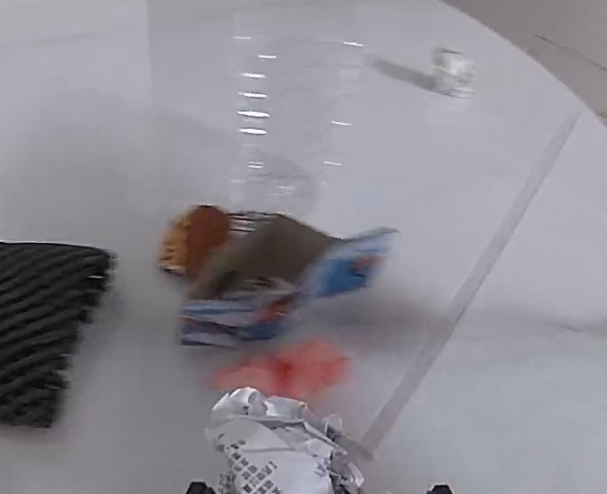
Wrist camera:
Relative to the camera, pixel column 238, row 457 sits at a depth of 10.3 centimeters.
Comparing how far pixel column 567, row 47 and pixel column 305, row 41 are from the camera, the nearer is pixel column 305, row 41.
The camera sees pixel column 288, row 277 at a depth of 23.7 centimeters.
A straight line from pixel column 440, row 326 to pixel column 534, row 51 would be 181.6 centimeters long.
When pixel column 534, row 51 and pixel column 440, row 326 are compared by camera distance, the farther is pixel column 534, row 51.
